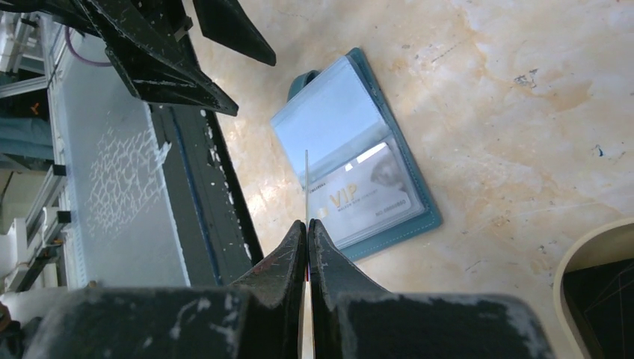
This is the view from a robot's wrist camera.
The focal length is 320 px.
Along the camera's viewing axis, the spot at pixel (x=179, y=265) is 41.9 centimetres out.
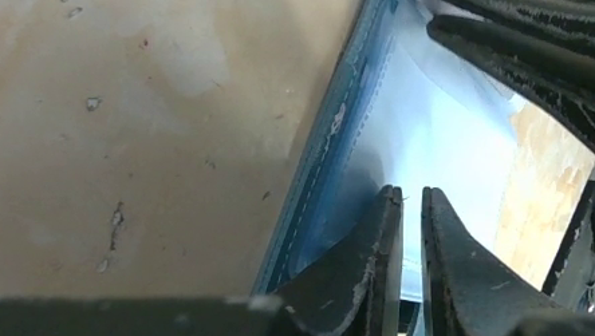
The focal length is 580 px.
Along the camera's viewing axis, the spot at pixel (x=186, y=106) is 10.5 centimetres out.
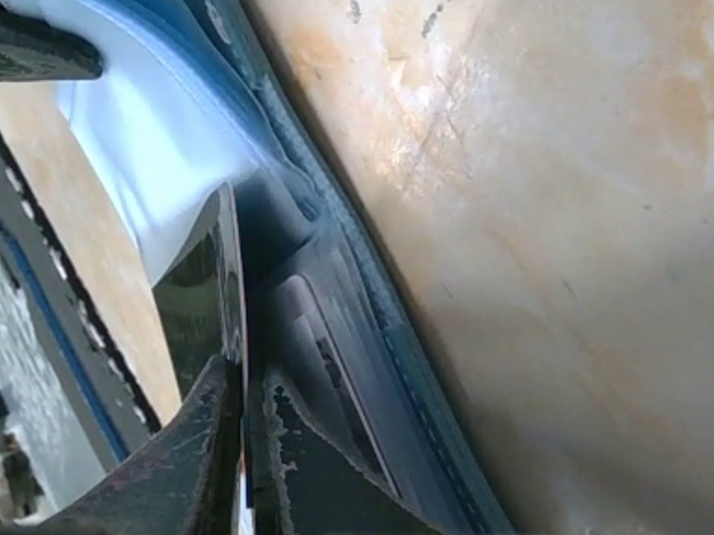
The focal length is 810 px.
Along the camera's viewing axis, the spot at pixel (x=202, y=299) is 15.8 centimetres out.
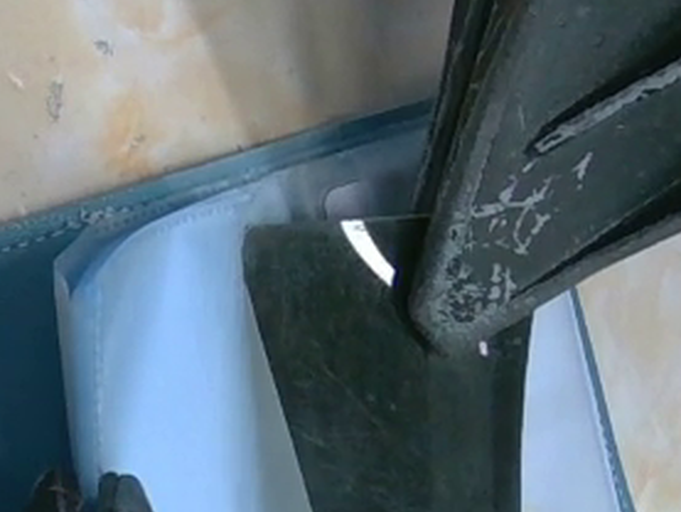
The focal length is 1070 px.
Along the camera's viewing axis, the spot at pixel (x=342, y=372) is 18.3 centimetres out.
